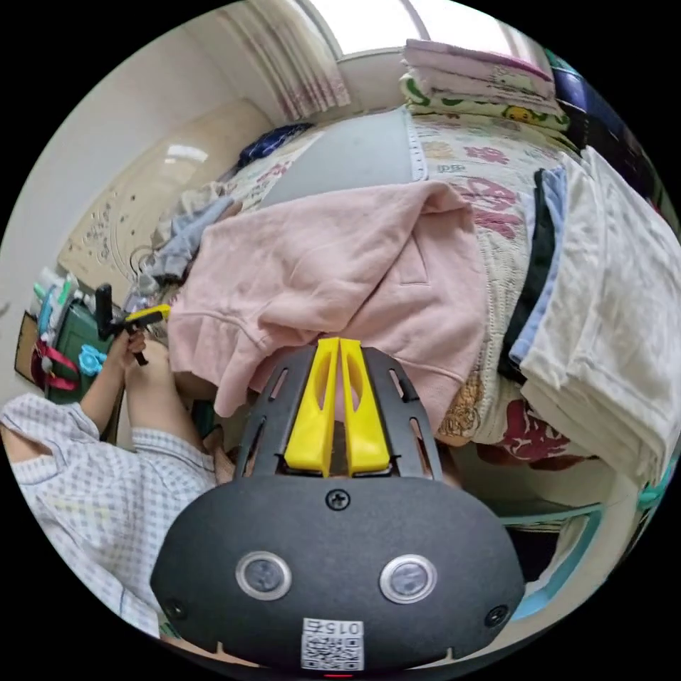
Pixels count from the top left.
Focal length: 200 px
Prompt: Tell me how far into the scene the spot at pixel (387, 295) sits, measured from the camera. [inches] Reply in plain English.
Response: Along the camera's viewing axis, the spot at pixel (387, 295) is 10.7 inches out.

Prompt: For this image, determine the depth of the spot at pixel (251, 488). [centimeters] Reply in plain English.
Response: The z-distance from the camera to the spot at pixel (251, 488) is 4.4 centimeters.

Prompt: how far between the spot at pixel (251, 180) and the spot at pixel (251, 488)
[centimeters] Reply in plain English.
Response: Straight-line distance, the spot at pixel (251, 180) to the spot at pixel (251, 488): 145.1 centimeters.

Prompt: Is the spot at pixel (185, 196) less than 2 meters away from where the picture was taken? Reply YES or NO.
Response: YES

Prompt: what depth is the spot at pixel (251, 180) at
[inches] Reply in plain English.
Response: The estimated depth of the spot at pixel (251, 180) from the camera is 36.9 inches.

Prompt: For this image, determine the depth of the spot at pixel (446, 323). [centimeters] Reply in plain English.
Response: Along the camera's viewing axis, the spot at pixel (446, 323) is 24.3 centimeters out.

